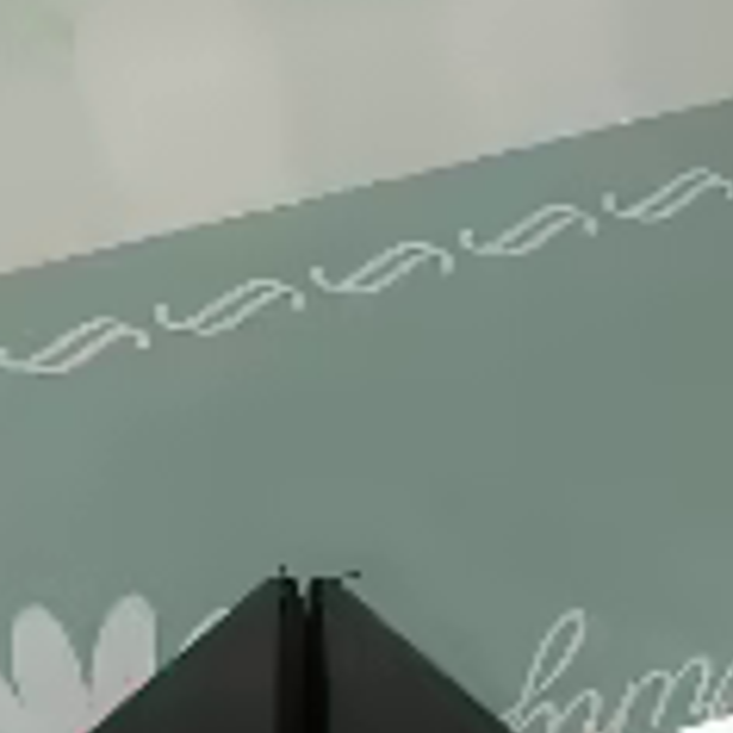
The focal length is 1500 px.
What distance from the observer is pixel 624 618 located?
36.3 cm

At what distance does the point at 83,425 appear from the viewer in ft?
1.044

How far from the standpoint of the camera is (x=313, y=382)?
0.332 meters

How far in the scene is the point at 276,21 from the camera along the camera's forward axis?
31.6cm

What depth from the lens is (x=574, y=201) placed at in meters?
0.342

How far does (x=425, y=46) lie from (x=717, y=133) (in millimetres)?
74

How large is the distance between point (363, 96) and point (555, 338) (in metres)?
0.072

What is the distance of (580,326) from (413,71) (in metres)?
0.071

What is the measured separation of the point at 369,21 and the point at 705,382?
11.8cm

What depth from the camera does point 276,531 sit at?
335mm

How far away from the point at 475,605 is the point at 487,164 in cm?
10.3

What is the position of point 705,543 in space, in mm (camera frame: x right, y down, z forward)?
(83, 43, 366)

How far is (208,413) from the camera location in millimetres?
326

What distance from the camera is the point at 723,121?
0.349 meters

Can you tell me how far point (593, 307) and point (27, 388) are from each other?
130 millimetres

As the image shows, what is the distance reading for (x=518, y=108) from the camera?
334 mm

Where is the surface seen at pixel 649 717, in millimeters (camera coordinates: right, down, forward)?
(70, 87, 370)

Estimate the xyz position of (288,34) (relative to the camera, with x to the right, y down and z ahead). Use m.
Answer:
(-0.016, -0.070, 0.317)
